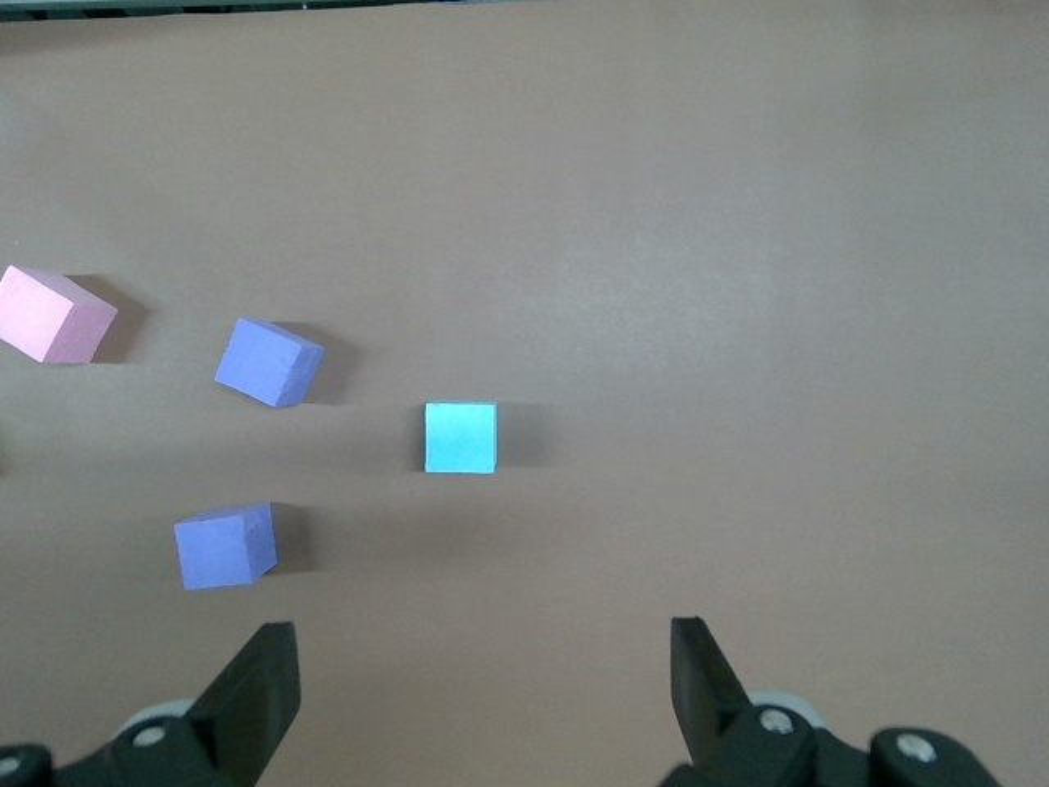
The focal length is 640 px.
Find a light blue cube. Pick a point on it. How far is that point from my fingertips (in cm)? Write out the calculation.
Where the fingertips would meet: pixel (486, 627), depth ≈ 16.4 cm
Light blue cube: pixel (459, 435), depth ≈ 53.8 cm
Ahead = object depth − fingertip depth = 53.8 − 16.4 = 37.4 cm
Right of the fingertips ≈ -4.7 cm
Down from the fingertips ≈ -2.7 cm
Straight-line distance = √(ahead² + right² + down²) = √(37.4² + (-4.7)² + (-2.7)²) = 37.8 cm
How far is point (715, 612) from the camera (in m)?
0.603
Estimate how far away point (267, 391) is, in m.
0.539
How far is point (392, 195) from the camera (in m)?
0.590
